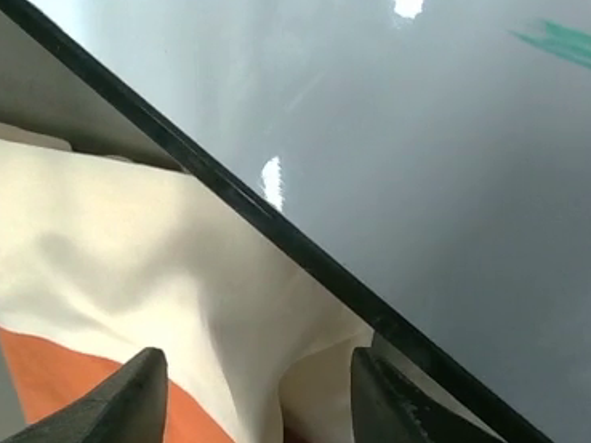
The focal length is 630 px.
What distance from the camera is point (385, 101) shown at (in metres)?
0.08

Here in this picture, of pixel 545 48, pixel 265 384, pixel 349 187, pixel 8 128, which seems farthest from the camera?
pixel 8 128

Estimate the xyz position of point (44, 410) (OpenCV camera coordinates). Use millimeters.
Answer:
(-100, 75, 239)

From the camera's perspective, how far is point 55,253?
196mm

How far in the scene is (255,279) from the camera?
0.493 ft

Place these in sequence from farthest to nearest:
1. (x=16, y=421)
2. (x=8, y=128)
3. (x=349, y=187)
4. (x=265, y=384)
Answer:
(x=16, y=421) > (x=8, y=128) > (x=265, y=384) > (x=349, y=187)

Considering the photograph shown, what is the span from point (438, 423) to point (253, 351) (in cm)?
6.8

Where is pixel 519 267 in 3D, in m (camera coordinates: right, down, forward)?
(0.027, 0.006, 0.077)

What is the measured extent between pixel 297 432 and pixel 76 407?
0.313 ft

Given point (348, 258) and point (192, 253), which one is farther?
point (192, 253)

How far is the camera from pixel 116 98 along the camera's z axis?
0.347 ft

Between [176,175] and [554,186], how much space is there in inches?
4.41

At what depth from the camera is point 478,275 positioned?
0.08 m

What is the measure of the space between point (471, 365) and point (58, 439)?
0.06 meters

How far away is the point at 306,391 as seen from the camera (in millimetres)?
176

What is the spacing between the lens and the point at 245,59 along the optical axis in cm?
8.6

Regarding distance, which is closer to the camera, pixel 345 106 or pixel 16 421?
pixel 345 106

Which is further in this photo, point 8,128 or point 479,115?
point 8,128

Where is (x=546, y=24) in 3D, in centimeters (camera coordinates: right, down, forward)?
(2.4, -1.9, 6.2)

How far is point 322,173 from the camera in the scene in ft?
0.29

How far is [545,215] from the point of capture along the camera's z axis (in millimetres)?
71

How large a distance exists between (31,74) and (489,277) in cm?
15.1

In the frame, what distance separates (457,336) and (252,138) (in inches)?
1.60
